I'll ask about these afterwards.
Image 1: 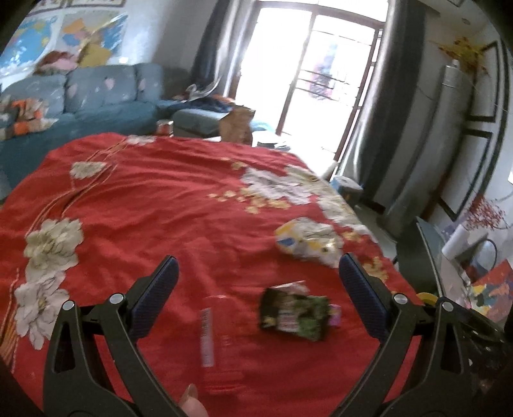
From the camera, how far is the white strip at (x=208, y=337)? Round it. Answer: 14 centimeters.
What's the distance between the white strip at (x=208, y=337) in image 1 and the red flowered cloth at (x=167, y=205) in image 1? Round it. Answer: 22 centimeters.
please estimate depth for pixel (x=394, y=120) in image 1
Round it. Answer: 143 centimeters.
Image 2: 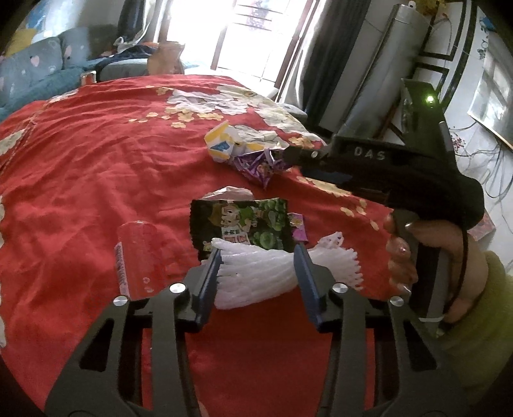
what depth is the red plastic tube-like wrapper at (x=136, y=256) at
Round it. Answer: 10 centimeters.
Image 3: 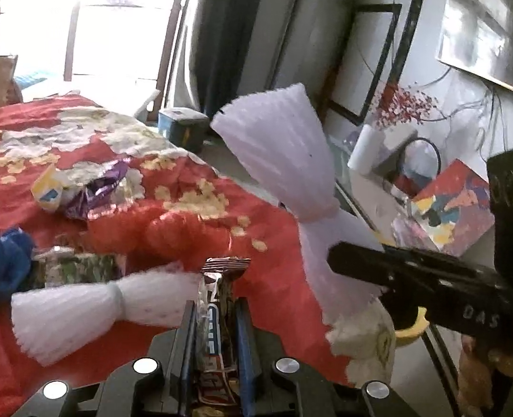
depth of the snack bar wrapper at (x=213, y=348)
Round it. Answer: 9 centimeters.
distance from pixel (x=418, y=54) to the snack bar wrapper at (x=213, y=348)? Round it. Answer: 154 centimeters.
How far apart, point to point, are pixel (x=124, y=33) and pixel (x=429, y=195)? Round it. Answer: 229 centimeters.
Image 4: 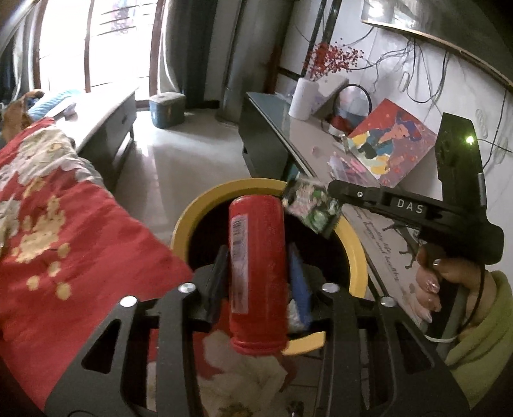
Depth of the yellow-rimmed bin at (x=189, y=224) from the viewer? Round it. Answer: 25 centimeters.
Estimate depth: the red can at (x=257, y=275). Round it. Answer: 10 centimeters.
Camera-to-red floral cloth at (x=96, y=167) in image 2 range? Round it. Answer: 16 centimeters.
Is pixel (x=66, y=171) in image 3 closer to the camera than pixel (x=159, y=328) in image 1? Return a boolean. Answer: False
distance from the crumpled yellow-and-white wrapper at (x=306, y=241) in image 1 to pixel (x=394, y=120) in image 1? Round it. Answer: 190 centimeters.
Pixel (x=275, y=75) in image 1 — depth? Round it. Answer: 213 centimeters.
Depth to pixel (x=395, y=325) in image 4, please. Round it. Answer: 5 centimeters.
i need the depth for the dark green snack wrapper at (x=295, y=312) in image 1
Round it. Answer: 18 centimeters.
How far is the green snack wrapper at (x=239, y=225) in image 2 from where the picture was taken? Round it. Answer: 15 centimeters.
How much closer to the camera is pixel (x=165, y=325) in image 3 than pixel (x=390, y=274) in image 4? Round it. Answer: 17 centimeters.
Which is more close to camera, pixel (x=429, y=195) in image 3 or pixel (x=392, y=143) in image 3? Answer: Pixel (x=429, y=195) in image 3.
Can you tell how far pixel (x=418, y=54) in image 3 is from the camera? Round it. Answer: 111 centimeters.
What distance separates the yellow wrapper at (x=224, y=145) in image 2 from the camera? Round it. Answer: 21 centimeters.
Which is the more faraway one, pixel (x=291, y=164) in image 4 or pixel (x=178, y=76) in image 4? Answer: Pixel (x=178, y=76) in image 4.
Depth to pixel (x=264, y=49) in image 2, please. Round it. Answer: 173 centimeters.
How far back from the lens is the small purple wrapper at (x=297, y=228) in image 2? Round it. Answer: 16 centimeters.
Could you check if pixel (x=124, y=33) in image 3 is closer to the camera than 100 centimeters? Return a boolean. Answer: False
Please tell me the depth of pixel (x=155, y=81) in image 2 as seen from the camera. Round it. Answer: 40 centimeters.
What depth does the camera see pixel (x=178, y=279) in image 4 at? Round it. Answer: 13 centimeters.
